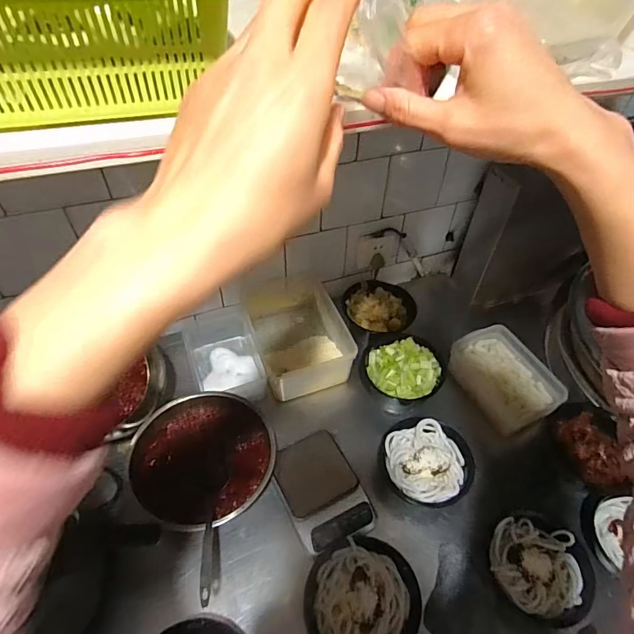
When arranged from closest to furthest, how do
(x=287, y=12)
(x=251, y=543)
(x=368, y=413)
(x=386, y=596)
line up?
(x=287, y=12), (x=386, y=596), (x=251, y=543), (x=368, y=413)

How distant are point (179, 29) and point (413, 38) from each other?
0.559ft

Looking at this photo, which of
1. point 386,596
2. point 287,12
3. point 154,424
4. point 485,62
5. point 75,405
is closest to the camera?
point 75,405

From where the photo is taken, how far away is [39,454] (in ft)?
0.513

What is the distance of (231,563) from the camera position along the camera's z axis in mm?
696

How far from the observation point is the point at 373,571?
642 millimetres

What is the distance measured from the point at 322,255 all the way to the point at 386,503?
583 mm

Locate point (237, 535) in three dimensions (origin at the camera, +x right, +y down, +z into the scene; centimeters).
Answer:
(-13.2, 37.4, 71.7)

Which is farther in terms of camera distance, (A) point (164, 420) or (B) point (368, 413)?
(B) point (368, 413)

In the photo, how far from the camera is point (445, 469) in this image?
2.526 feet

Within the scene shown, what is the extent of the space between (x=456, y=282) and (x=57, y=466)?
4.004 ft

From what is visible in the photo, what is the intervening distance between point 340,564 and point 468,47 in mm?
679

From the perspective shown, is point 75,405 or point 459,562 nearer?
point 75,405

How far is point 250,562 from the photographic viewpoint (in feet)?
2.291

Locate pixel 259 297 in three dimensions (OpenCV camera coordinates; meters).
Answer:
(-0.134, -0.042, 1.053)

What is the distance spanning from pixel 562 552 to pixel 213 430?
0.660 m

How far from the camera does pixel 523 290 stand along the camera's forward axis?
115.6cm

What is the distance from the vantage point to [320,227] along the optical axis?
972 mm

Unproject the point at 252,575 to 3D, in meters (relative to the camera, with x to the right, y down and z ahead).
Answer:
(-0.104, 0.429, 0.689)

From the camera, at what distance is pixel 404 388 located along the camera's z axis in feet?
2.757

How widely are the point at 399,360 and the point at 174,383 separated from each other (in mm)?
497

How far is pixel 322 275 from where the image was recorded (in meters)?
1.079

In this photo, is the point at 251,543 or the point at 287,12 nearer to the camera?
the point at 287,12
